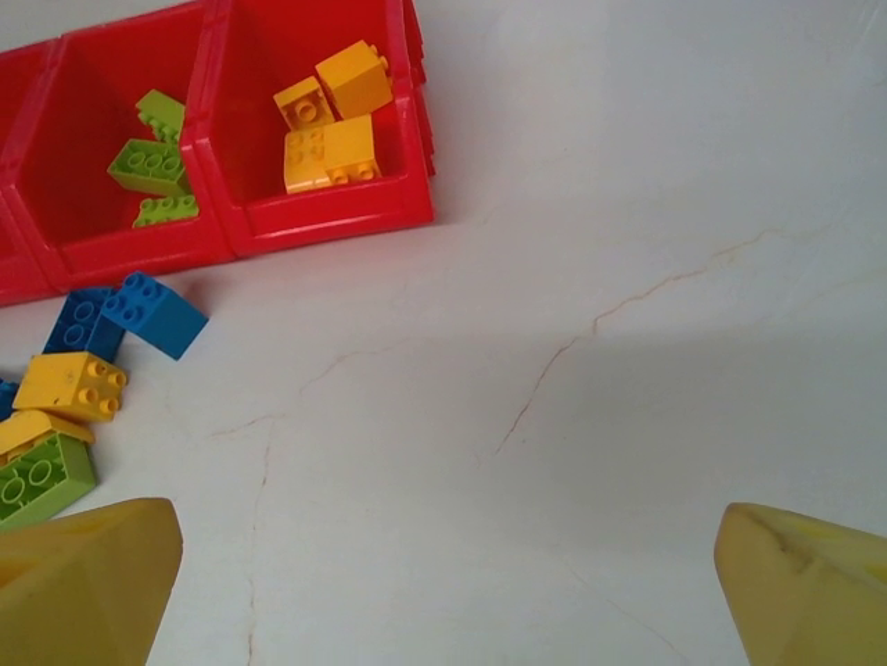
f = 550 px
Q1. Judging by the picture, is the orange-yellow brick at [78, 387] right of the gripper or left of it?
A1. Left

Q2. camera frame: the location of the blue brick at [146, 305] relative to the orange-yellow brick at [78, 387], as left/right, up/down, forward/back distances?
A2. 3.5 centimeters to the right / 4.5 centimeters up / 0.5 centimeters forward

